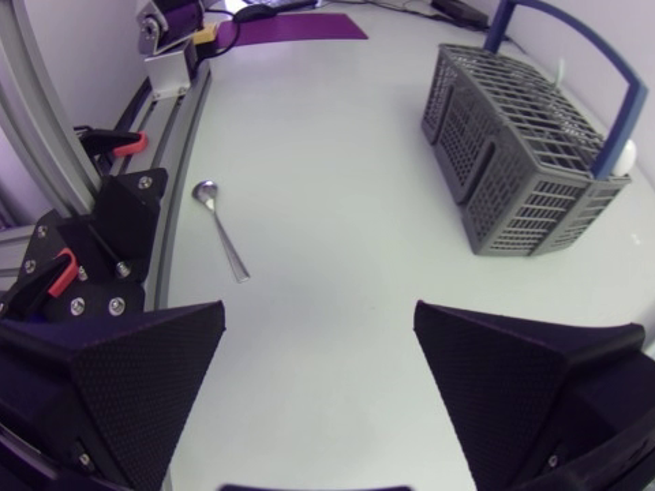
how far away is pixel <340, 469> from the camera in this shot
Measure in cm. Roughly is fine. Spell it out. Seventeen centimetres
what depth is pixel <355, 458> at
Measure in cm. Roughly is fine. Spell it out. Eighteen centimetres
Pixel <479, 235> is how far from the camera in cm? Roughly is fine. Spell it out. Twenty-six centimetres
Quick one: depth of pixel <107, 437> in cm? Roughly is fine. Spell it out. Four centimetres
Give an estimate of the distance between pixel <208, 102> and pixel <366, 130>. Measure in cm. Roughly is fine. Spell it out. Twenty-four centimetres
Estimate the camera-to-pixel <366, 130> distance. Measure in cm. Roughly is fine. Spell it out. Thirty-seven centimetres
